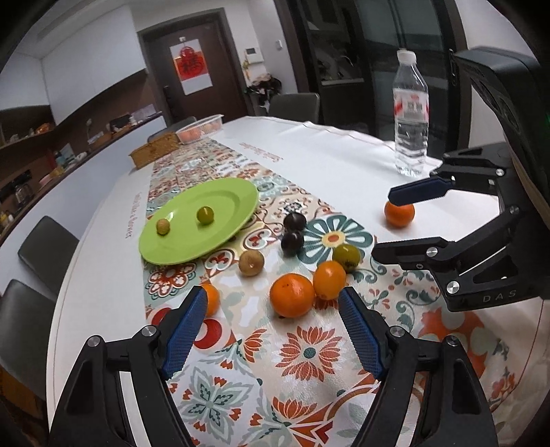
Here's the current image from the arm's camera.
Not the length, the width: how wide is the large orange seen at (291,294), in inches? 1.5 in
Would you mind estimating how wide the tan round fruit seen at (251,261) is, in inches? 1.1 in
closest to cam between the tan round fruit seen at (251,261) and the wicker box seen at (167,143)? the tan round fruit
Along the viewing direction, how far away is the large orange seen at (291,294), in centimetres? 16.9 cm
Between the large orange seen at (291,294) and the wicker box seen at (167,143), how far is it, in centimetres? 103.3 cm
